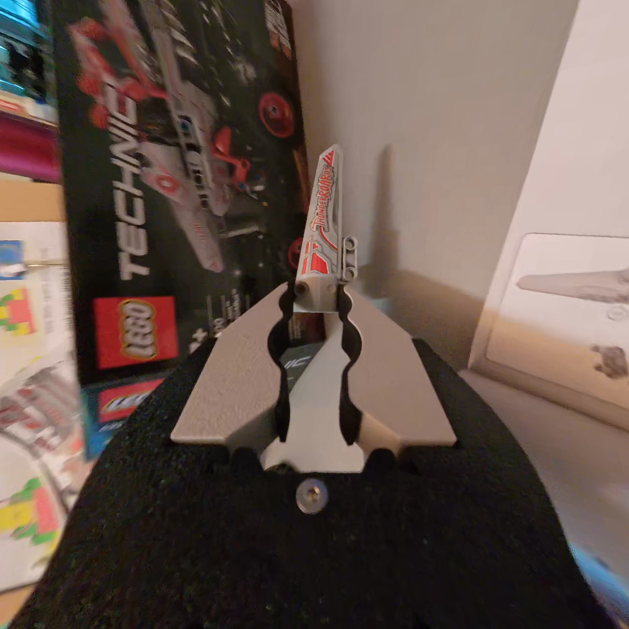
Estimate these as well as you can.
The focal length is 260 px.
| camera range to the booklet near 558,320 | 100 mm |
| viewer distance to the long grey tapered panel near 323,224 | 137 mm |
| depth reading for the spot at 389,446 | 64 mm |
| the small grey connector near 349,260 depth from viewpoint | 139 mm |
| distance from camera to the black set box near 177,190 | 135 mm |
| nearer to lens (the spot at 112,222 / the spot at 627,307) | the spot at 627,307 |
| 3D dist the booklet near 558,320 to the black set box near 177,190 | 179 mm |
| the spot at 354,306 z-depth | 114 mm |
